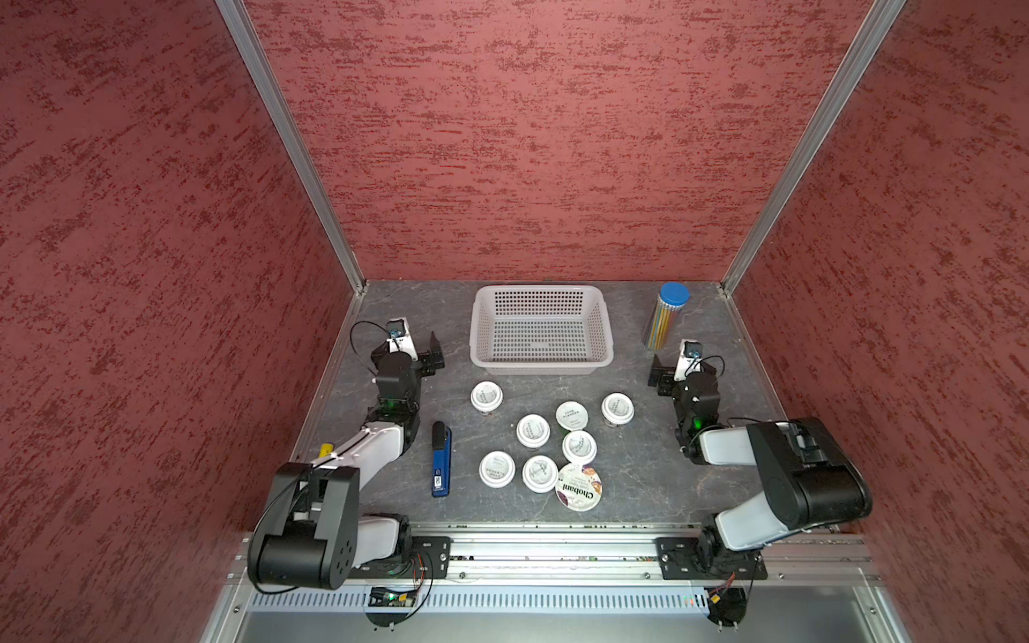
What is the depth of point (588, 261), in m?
1.218
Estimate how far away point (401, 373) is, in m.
0.668
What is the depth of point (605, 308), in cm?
103.5
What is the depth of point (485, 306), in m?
1.073
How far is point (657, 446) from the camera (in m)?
0.906
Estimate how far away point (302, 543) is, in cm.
42.3
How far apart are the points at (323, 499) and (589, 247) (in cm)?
93.4
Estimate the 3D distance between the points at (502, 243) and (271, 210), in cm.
57.4
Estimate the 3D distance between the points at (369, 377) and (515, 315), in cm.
54.0
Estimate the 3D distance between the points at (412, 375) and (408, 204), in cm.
55.6
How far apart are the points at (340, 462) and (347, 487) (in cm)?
6.2
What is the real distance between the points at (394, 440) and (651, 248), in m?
0.905
